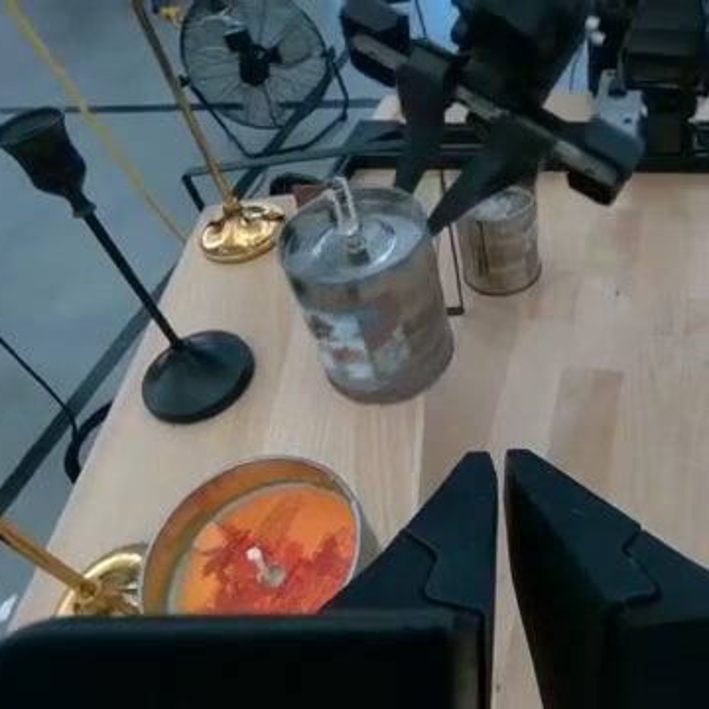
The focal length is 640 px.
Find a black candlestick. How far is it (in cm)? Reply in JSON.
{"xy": [197, 377], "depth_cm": 37.3}
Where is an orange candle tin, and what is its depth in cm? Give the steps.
Location: (262, 544)
Edges: (158, 535), (373, 535)
Apparent size = 373 - 158 = 215 px
Physical size: about 7.5 cm
Depth = focal length * physical size / apparent size = 640 * 7.5 / 215 = 22.3 cm
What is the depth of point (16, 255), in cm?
240.6
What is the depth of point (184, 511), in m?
0.223
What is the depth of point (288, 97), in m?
2.549
